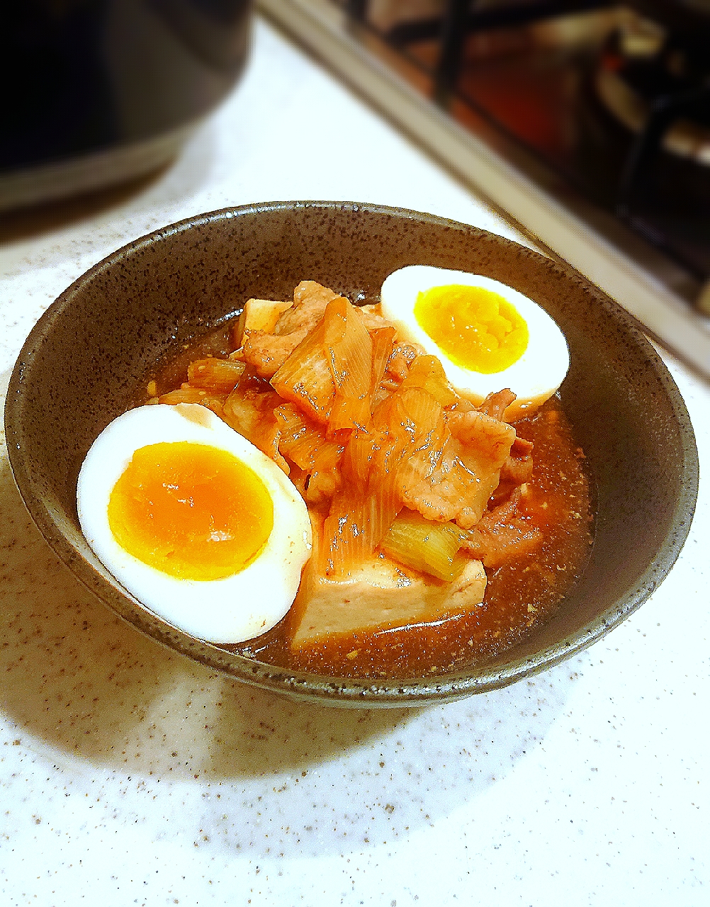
Let me check the distance from the soft-boiled egg half near x=195, y=521 to the orange egg yolk near x=191, y=510. I need it in inches.
Answer:
0.1 inches.
Let me check the distance from pixel x=395, y=773 to pixel x=227, y=237.
[A] 3.3 inches
[B] 5.4 inches
[C] 2.0 inches
[D] 8.8 inches
Answer:
[B] 5.4 inches
Let me check the distance from the white egg white near x=197, y=598 to pixel x=141, y=521.
[A] 1.7 inches
[B] 3.6 inches
[C] 0.8 inches
[D] 7.8 inches
Answer:
[C] 0.8 inches
Work out how far the orange egg yolk near x=191, y=510 is from the camera's viewpoint.
[A] 14.0 inches
[B] 8.7 inches
[C] 5.5 inches
[D] 3.4 inches
Answer:
[B] 8.7 inches
Find the distance between pixel x=141, y=521 and the camera.
[A] 1.6 inches
[B] 2.8 inches
[C] 8.7 inches
[D] 5.0 inches
Answer:
[C] 8.7 inches
Estimate the depth separation of pixel x=227, y=237 relative to pixel x=136, y=734.
[A] 2.2 inches
[B] 1.3 inches
Answer:
[A] 2.2 inches
